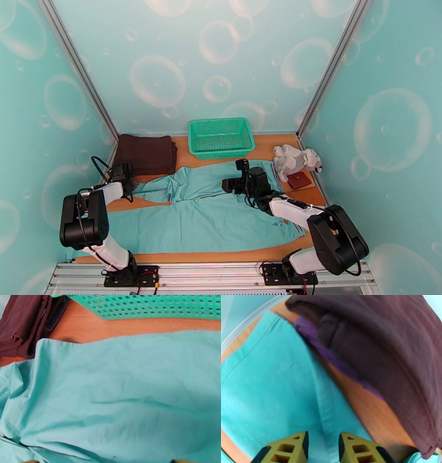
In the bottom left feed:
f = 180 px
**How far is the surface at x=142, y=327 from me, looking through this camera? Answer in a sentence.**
The surface at x=142, y=327 sits 0.265 meters from the camera.

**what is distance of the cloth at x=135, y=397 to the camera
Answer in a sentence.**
The estimated depth of the cloth at x=135, y=397 from the camera is 0.212 meters.

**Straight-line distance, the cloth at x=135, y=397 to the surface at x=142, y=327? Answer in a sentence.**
The actual distance between the cloth at x=135, y=397 and the surface at x=142, y=327 is close to 0.114 meters.

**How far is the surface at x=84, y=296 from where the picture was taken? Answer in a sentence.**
The depth of the surface at x=84, y=296 is 0.233 meters.

